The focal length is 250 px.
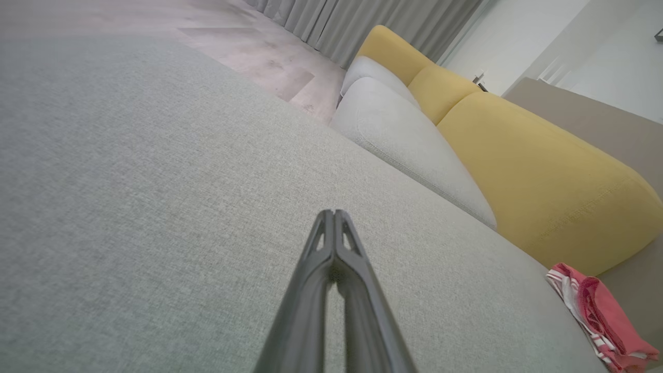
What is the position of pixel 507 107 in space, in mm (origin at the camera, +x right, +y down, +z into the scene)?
(818, -419, 1150)

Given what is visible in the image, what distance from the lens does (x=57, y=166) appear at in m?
0.147

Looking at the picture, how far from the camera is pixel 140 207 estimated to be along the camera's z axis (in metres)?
0.157

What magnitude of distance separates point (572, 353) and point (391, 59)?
9.049 ft

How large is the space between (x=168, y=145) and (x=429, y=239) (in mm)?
293

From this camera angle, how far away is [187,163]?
199 millimetres

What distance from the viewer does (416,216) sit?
0.337 metres

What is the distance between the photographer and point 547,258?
72.2 cm

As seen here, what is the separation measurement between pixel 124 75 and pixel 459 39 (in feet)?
11.809

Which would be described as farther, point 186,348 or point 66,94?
point 66,94

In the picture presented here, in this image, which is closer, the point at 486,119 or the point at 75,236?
the point at 75,236

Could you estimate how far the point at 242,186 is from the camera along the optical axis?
212 millimetres

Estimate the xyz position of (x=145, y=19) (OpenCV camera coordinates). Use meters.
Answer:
(-0.943, -0.903, 1.223)

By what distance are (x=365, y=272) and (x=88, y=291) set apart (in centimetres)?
13.9

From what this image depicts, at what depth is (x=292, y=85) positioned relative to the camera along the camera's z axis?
1715 millimetres

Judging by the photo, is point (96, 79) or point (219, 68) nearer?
point (96, 79)

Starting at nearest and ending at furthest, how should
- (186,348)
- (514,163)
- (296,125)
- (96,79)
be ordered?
1. (186,348)
2. (96,79)
3. (296,125)
4. (514,163)

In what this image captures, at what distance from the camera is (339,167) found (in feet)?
1.061

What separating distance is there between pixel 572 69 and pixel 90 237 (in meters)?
2.324

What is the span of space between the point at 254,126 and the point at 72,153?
0.539 feet

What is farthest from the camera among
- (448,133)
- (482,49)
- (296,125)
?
(482,49)

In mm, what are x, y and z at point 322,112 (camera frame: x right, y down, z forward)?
(-59, -554, 1648)

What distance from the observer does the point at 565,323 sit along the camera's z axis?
1.226 ft
